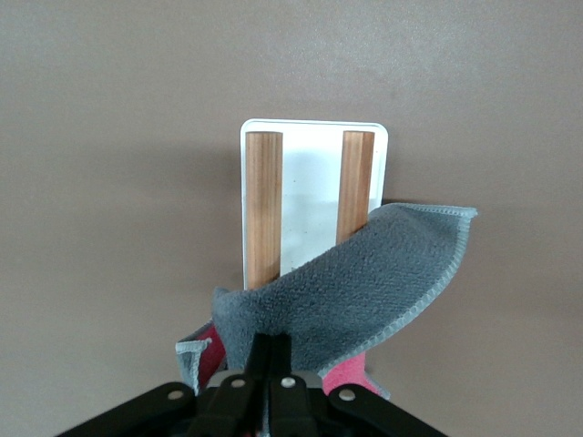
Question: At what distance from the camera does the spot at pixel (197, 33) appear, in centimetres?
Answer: 24.4 centimetres.

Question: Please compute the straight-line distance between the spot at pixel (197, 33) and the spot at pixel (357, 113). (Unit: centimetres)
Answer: ~12.5 centimetres

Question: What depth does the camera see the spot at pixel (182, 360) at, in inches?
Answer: The spot at pixel (182, 360) sits about 7.3 inches away.

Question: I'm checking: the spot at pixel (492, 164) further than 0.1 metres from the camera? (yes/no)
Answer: yes

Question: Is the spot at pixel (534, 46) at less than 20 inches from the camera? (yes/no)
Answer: yes

